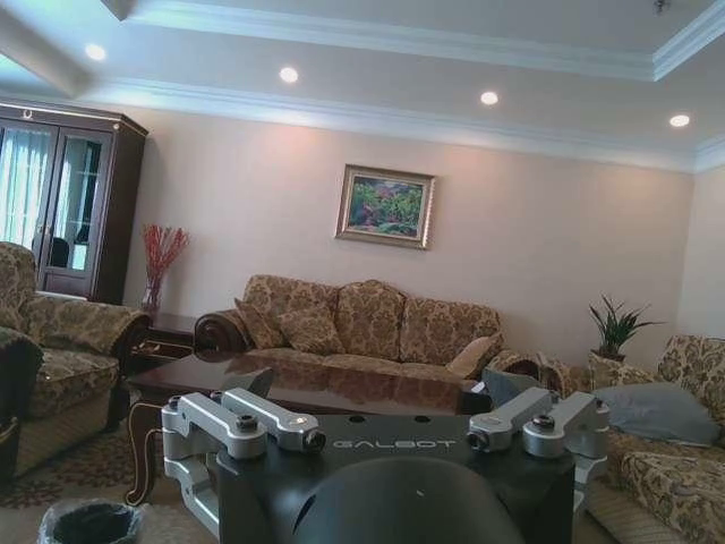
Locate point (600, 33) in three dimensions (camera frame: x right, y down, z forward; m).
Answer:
(1.464, -1.451, 2.630)

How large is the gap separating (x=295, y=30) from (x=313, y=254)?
175.9 cm

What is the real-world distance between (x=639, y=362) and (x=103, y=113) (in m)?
4.877

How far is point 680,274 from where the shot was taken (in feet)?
12.498

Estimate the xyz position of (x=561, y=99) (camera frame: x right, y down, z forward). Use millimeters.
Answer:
(1526, -1314, 3282)

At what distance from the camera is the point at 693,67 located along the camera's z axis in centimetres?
264.2

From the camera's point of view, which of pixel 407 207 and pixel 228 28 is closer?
pixel 228 28

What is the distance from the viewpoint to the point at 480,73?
3.055m

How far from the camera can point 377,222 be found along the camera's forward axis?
390.8 centimetres

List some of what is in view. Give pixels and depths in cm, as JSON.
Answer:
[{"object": "bin", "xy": [92, 525], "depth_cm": 127.1}, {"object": "table", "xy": [307, 391], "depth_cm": 194.3}]

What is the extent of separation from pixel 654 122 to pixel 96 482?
4338 mm

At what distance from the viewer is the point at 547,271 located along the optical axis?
12.618 feet

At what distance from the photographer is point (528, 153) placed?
388.3 cm

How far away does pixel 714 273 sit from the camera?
11.387 feet

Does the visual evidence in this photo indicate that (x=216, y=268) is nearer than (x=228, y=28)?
No

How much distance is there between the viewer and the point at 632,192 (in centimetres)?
384.3

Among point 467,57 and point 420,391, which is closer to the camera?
point 420,391

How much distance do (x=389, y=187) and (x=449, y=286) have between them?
1011 mm
